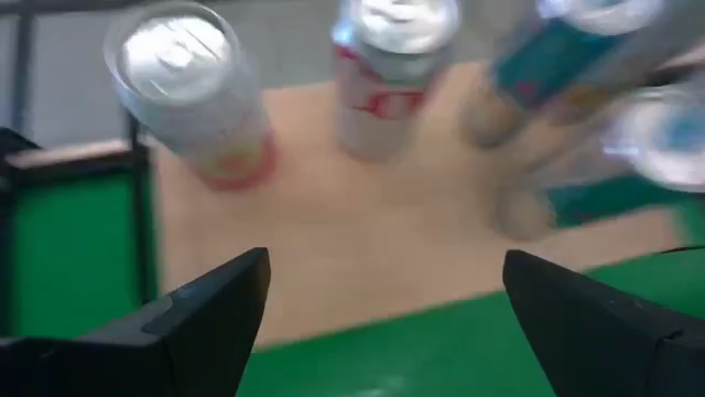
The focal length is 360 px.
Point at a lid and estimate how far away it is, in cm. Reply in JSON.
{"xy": [408, 27], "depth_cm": 16.7}
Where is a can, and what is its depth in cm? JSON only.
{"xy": [187, 88], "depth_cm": 15.5}
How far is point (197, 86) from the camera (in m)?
0.155
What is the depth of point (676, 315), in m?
0.067
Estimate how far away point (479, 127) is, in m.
0.275
